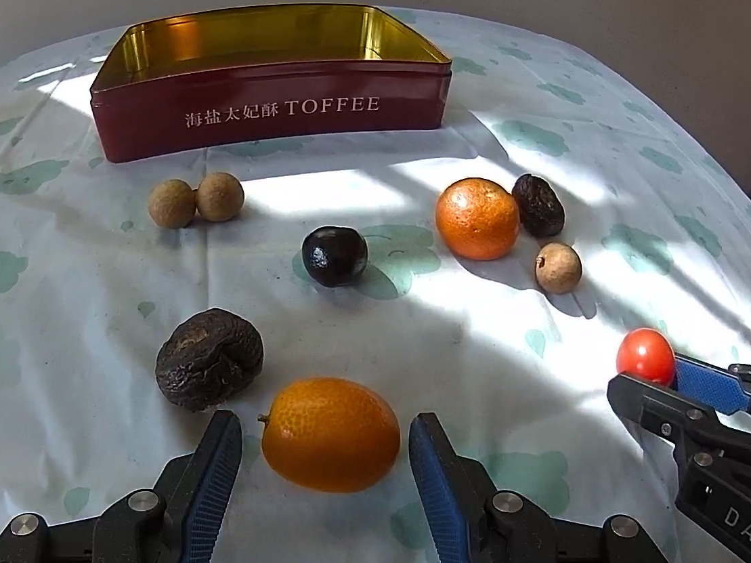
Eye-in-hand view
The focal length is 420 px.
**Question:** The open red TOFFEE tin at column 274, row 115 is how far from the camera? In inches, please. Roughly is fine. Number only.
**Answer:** 9

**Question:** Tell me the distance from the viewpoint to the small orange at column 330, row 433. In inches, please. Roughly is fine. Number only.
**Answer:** 4

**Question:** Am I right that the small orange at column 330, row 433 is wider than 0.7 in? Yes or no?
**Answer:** Yes.

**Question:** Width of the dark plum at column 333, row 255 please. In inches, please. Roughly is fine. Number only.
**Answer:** 1

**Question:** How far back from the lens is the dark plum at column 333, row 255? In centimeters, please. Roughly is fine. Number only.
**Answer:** 17

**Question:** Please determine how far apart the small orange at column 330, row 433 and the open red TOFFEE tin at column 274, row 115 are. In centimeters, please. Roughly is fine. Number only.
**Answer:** 20

